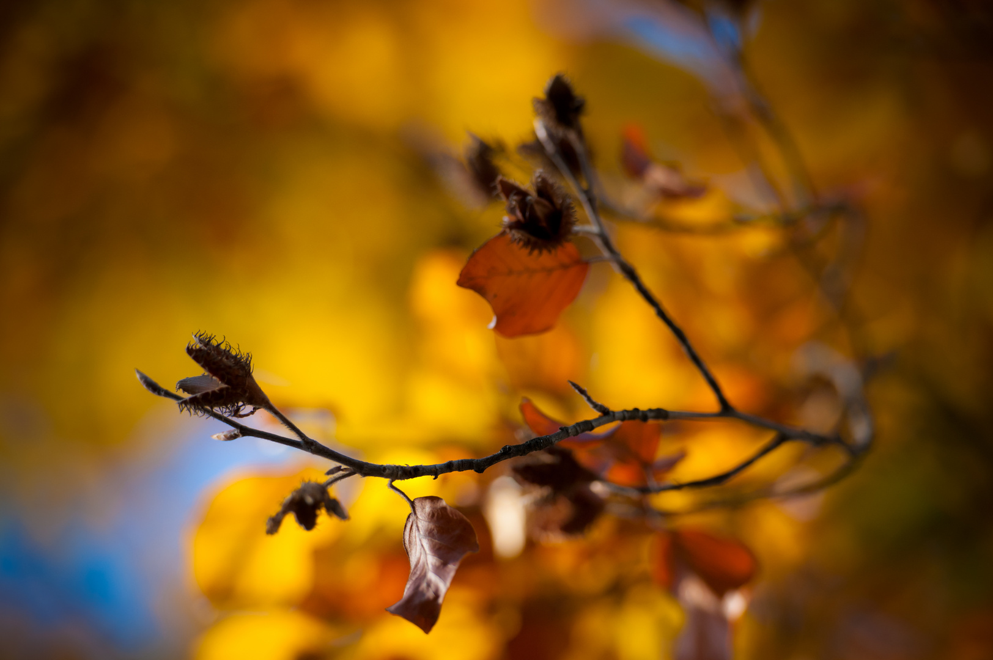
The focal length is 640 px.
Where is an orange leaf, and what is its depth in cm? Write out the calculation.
Pixel: (524, 283)
Opposite edges: (459, 276), (579, 289)
Size in the image = √((579 - 459)² + (289 - 276)²) = 121 px
True size ≈ 3.3 cm
Depth = focal length × true size / size in the image = 640 × 3.3 / 121 = 17.5 cm
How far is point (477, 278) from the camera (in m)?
0.170
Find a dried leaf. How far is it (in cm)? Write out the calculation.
Pixel: (432, 558)
Opposite edges: (416, 625), (444, 500)
Size in the image = √((444 - 416)² + (625 - 500)²) = 128 px
True size ≈ 3.0 cm
Depth = focal length × true size / size in the image = 640 × 3.0 / 128 = 15.0 cm
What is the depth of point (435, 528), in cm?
15.0
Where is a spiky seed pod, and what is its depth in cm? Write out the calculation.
Pixel: (221, 379)
Opposite edges: (189, 343), (251, 413)
Size in the image = √((251 - 189)² + (413 - 343)²) = 94 px
True size ≈ 2.1 cm
Depth = focal length × true size / size in the image = 640 × 2.1 / 94 = 14.3 cm
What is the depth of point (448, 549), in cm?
14.7
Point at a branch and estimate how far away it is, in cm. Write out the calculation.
Pixel: (512, 448)
Opposite edges: (150, 389), (835, 439)
Size in the image = √((835 - 150)² + (439 - 389)²) = 687 px
True size ≈ 14.5 cm
Depth = focal length × true size / size in the image = 640 × 14.5 / 687 = 13.5 cm
